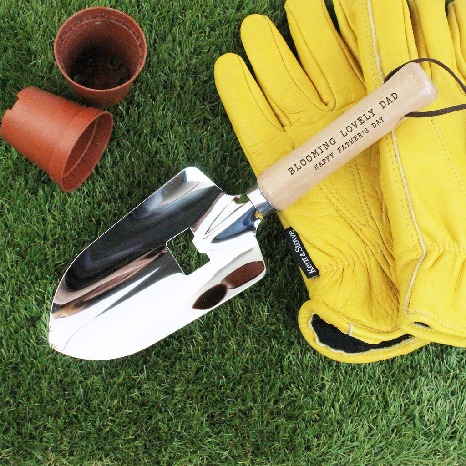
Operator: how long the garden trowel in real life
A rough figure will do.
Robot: 300 millimetres.
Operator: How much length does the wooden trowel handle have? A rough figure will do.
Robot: 122 millimetres.
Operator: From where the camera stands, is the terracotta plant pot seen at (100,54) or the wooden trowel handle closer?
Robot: The wooden trowel handle.
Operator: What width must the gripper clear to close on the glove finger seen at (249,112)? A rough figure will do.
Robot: 28 millimetres.
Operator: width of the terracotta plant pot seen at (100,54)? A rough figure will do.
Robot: 67 millimetres.
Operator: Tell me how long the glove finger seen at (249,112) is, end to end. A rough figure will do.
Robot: 81 millimetres.
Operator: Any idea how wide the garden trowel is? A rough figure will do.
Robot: 85 millimetres.
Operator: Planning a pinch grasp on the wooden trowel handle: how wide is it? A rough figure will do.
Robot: 24 millimetres.
